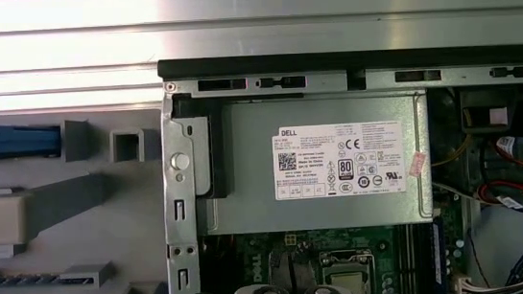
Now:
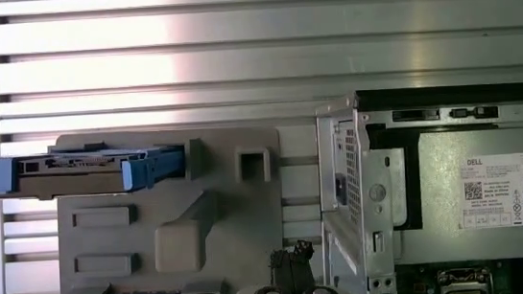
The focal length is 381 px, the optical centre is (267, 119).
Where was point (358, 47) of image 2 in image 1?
[248, 30]
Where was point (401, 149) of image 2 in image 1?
[205, 118]
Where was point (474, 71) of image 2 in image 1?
hidden
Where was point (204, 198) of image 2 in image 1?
[80, 178]
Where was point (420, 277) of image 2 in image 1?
[301, 258]
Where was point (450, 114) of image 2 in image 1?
[256, 84]
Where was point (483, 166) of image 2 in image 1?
[297, 137]
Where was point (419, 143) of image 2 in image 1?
[232, 113]
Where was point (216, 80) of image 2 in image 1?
[105, 63]
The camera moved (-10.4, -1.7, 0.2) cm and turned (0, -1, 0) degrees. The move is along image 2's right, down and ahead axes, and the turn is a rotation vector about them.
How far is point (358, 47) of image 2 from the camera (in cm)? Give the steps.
Match in image 1: (248, 30)
Lens distortion: small
Without the rotation = (248, 30) rotated by (0, 1, 0) degrees = (255, 30)
Disparity in x = 255 − 358 = -103 px
Pixels from centre = 255 − 267 = -12 px
Depth = (focal length × move right − pixels from centre × move ahead) ÷ disparity = (381 × (-10.4) − (-12) × 0.2) ÷ (-103) = (-3962.4 − (-2.4)) ÷ (-103) = -3960 ÷ (-103) = 38.4 cm
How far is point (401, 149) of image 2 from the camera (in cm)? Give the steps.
Match in image 1: (205, 118)
Lens distortion: small
Without the rotation = (205, 118) rotated by (0, 1, 0) degrees = (212, 118)
Disparity in x = 212 − 401 = -189 px
Pixels from centre = 212 − 267 = -55 px
Depth = (focal length × move right − pixels from centre × move ahead) ÷ disparity = (381 × (-10.4) − (-55) × 0.2) ÷ (-189) = (-3962.4 − (-11)) ÷ (-189) = -3951.4 ÷ (-189) = 20.9 cm
